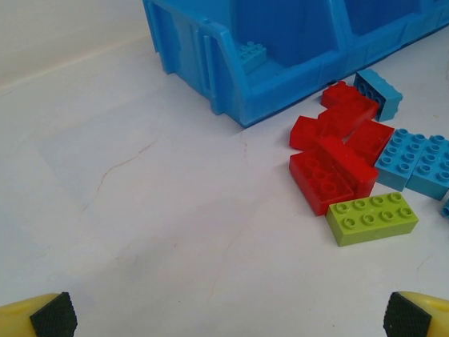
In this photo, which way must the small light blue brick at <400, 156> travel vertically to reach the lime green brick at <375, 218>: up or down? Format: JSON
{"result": "down"}
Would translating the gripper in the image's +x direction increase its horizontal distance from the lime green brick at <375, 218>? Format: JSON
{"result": false}
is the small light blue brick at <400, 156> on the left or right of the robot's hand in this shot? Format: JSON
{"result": "right"}
